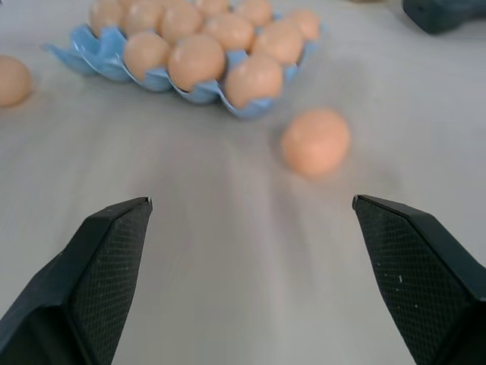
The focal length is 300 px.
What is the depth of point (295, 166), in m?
0.20
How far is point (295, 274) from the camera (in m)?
0.16
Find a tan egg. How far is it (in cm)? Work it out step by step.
Location: (228, 28)
Opposite edges: (207, 20), (252, 42)
Span in pixels = √((252 − 207)² + (42 − 20)²) = 50 px
Actual span ≈ 4.7 cm
Distance = focal length × actual span ÷ span in pixels = 300 × 4.7 ÷ 50 = 28.2 cm
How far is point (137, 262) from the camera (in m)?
0.09
